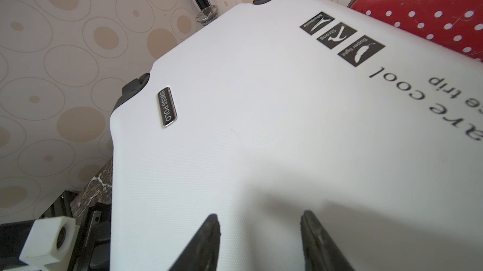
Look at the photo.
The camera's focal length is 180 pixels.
> If the gripper moved sideways into the red dotted toaster at (451, 0), which side of the gripper, left or right, would lead into the contact, as the camera sees it?
right
> If the small black oblong badge at (169, 115) were pushed a little toward the left edge of the frame, would it get farther from the centre?
yes
> If the small black oblong badge at (169, 115) and the red dotted toaster at (451, 0) were swept rightward together in the camera's view, which of the red dotted toaster at (451, 0) or the small black oblong badge at (169, 115) would be at the back, liable to be bumped from behind?
the small black oblong badge
